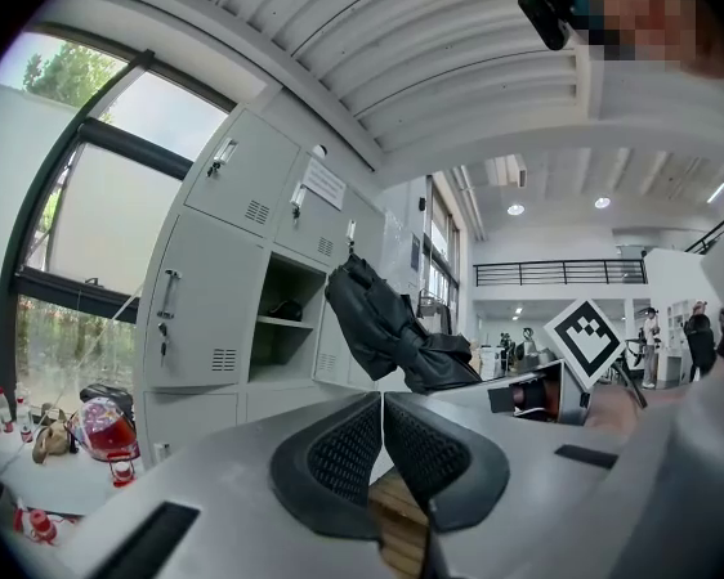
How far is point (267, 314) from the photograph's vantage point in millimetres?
891

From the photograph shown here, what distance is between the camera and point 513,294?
219.69 inches

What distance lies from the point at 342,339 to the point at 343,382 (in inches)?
6.22

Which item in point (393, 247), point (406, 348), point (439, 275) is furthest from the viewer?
point (439, 275)

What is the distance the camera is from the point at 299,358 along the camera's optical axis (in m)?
0.792

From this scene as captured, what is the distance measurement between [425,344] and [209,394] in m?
0.578

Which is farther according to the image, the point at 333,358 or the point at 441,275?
the point at 441,275

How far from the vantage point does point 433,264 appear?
4.066 metres

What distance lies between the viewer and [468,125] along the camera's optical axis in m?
1.210

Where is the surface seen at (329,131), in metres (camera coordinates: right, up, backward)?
(-0.281, 1.274, -1.331)

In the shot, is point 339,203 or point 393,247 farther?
point 393,247

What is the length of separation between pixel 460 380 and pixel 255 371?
718mm

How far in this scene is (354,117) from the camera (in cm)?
137.3

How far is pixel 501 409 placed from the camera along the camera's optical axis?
120 millimetres

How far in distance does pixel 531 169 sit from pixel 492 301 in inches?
171.39

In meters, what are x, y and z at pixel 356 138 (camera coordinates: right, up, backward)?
(-0.066, 1.288, -1.428)

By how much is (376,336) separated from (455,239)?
6.803 metres

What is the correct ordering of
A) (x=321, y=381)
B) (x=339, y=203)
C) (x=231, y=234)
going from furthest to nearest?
1. (x=339, y=203)
2. (x=321, y=381)
3. (x=231, y=234)

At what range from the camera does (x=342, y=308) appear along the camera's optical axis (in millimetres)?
230

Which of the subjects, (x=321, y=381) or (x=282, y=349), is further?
(x=282, y=349)

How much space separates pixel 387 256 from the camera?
3.769 feet

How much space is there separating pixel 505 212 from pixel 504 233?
0.797m

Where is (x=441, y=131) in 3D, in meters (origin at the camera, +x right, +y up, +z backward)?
(0.670, 1.403, -1.369)
